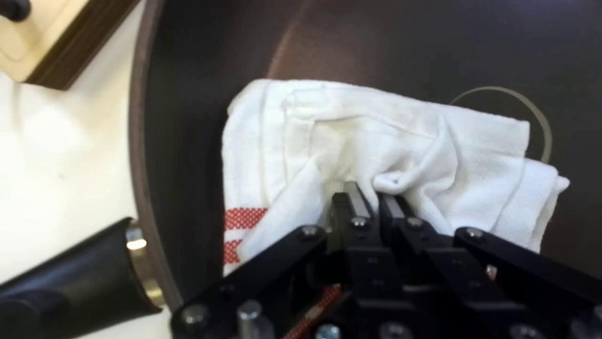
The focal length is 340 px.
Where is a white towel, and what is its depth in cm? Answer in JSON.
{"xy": [318, 134], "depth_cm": 15.5}
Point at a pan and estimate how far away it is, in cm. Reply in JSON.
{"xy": [433, 51], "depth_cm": 17.8}
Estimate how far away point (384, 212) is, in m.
0.137
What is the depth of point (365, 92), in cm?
15.7
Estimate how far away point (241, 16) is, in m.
0.169
